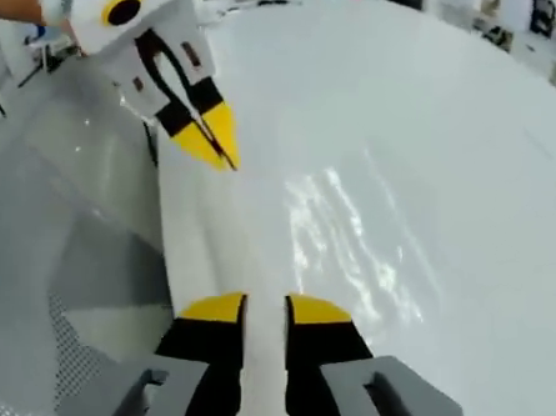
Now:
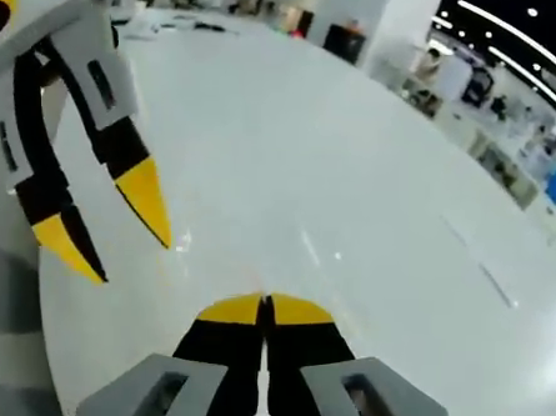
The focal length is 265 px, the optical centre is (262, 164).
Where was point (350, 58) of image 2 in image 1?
[415, 5]
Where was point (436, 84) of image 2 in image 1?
[502, 17]
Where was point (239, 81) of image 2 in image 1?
[314, 39]
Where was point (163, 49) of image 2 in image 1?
[234, 28]
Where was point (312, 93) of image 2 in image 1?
[385, 38]
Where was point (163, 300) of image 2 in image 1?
[279, 216]
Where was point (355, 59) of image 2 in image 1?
[420, 5]
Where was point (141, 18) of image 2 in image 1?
[203, 8]
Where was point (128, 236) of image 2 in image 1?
[241, 170]
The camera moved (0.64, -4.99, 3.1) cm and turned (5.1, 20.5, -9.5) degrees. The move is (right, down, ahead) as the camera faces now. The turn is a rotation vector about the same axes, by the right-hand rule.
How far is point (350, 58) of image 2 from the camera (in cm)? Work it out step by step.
Match in image 1: (415, 5)
Lens distortion: too large to triangulate
Depth ~ 204.2 cm
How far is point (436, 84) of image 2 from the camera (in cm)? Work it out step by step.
Match in image 1: (502, 17)
Lens distortion: too large to triangulate
Depth ~ 169.8 cm
